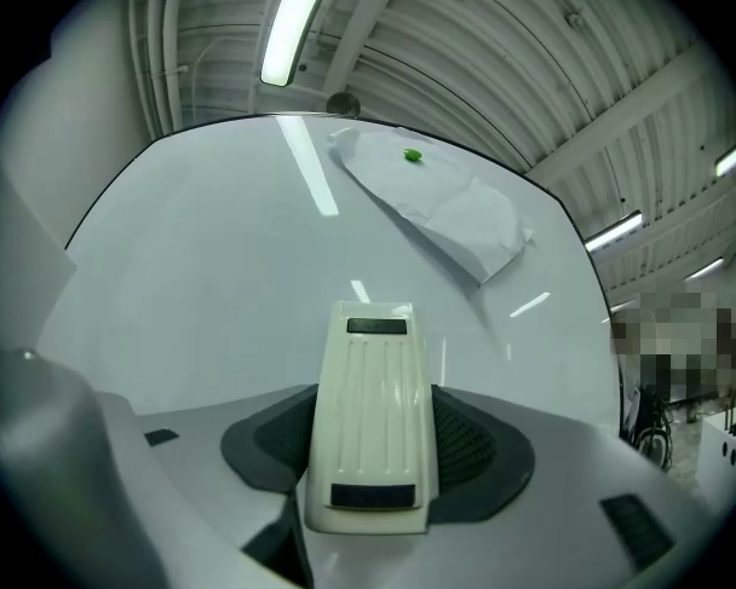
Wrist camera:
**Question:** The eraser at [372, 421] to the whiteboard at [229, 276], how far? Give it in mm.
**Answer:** Approx. 147 millimetres.

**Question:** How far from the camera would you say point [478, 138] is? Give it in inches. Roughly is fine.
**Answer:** Approx. 40 inches.

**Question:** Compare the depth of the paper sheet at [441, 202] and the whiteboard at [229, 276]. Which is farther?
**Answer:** The paper sheet.

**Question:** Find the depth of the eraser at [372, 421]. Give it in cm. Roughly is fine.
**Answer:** Approx. 7 centimetres.

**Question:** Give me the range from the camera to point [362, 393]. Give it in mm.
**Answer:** Approx. 75 millimetres.

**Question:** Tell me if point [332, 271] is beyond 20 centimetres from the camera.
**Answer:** No.

